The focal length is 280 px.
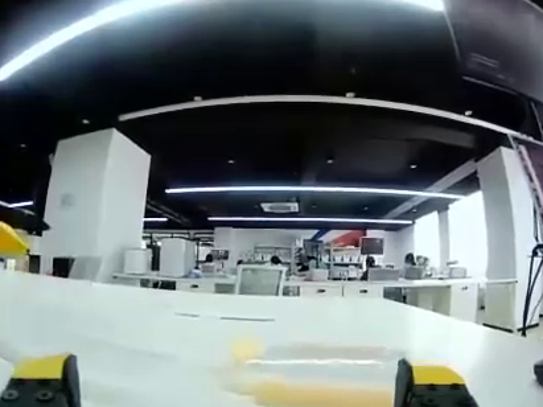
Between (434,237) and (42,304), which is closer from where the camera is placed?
(42,304)

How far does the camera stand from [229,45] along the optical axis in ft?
7.21

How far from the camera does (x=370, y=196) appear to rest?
204.34 inches

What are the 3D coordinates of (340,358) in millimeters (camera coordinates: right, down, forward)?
(90, 187, 299)

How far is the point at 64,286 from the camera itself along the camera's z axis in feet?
2.97

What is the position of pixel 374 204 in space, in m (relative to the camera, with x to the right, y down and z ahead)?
(2.075, -0.033, 5.363)

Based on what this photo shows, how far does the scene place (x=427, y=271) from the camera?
4724 millimetres

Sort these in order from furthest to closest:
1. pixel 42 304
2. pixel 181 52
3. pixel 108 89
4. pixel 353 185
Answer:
pixel 353 185 > pixel 108 89 > pixel 181 52 > pixel 42 304

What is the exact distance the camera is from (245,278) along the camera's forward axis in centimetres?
230.8

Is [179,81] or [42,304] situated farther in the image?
[179,81]

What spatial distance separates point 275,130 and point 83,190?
8.239 ft

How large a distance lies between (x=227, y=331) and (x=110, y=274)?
2.96 metres

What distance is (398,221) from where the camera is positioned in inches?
210.73

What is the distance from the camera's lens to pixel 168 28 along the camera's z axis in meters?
1.92

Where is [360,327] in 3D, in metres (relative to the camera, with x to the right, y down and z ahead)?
(0.190, 0.247, 0.516)

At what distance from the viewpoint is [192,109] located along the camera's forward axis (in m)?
3.04

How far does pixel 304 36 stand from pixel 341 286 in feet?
7.61

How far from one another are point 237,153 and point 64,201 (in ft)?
8.34

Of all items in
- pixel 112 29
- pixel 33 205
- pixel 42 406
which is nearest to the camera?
pixel 42 406

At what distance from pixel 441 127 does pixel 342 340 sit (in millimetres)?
3669

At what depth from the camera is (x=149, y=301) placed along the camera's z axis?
76.1 cm

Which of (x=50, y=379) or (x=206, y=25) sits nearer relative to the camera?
(x=50, y=379)

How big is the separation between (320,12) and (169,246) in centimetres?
259.4
